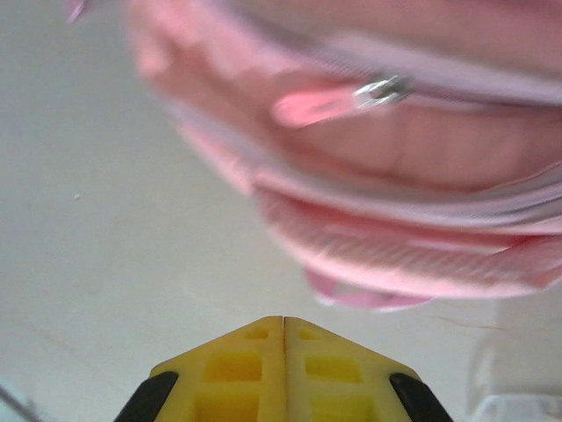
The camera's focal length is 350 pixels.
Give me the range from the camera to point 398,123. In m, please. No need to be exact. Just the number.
0.15
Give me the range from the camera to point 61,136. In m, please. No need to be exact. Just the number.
0.26
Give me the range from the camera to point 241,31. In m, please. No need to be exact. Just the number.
0.14
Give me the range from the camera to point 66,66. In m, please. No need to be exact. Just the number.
0.26
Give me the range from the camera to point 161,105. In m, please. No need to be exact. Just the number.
0.24
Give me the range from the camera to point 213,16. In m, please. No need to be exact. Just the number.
0.14
